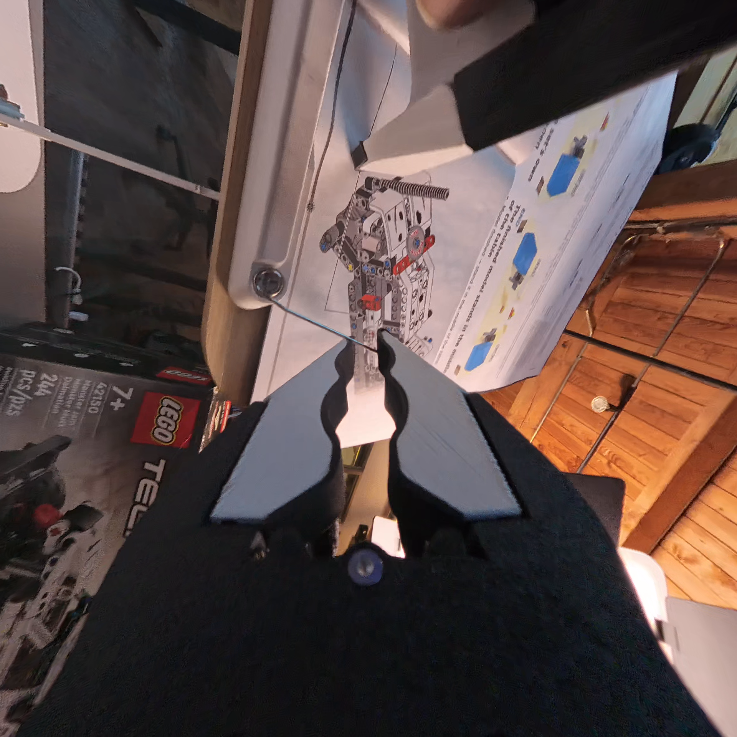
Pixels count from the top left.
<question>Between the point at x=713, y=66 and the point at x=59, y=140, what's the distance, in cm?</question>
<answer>392.9</answer>
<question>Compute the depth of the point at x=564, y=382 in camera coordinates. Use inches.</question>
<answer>116.6</answer>
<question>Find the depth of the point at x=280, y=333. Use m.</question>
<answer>0.141</answer>
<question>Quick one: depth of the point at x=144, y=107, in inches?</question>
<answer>58.5</answer>
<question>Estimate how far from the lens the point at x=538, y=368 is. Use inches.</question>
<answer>16.9</answer>
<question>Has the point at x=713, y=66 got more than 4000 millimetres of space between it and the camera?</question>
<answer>no</answer>
